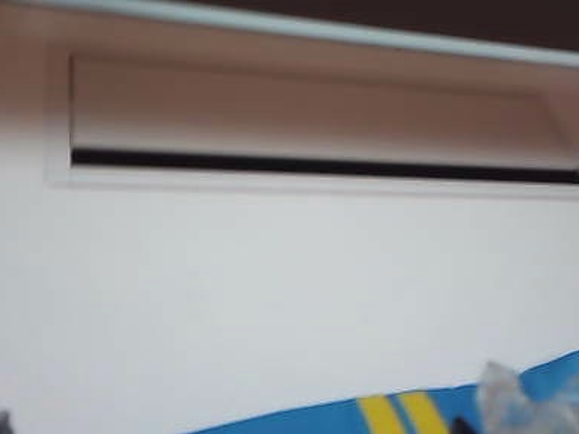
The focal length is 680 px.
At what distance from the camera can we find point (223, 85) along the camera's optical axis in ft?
1.46

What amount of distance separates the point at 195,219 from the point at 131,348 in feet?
0.27

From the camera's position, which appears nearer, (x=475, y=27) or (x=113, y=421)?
(x=113, y=421)

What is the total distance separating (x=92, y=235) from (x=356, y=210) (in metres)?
0.16

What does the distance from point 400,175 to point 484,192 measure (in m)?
0.06

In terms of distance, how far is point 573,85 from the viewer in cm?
57.7

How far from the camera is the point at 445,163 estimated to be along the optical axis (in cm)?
46.8

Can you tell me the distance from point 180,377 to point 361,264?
12.4 centimetres

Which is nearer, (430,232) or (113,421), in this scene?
(113,421)

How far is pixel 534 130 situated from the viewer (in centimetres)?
52.1

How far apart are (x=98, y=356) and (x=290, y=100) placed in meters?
0.22

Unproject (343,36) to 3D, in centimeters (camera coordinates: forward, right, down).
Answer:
(51.7, 4.1, -13.8)

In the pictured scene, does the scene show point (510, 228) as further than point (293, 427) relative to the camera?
Yes

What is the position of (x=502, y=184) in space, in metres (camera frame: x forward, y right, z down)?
(0.474, 0.148, -0.023)

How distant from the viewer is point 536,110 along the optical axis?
53.6 centimetres

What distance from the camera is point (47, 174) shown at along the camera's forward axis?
1.202 feet

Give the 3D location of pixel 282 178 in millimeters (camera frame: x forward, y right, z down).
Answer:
(414, -4, -23)

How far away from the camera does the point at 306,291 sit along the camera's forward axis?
373 millimetres

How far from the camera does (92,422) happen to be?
0.30 m

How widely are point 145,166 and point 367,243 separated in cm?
13.6

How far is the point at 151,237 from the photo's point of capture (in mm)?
363
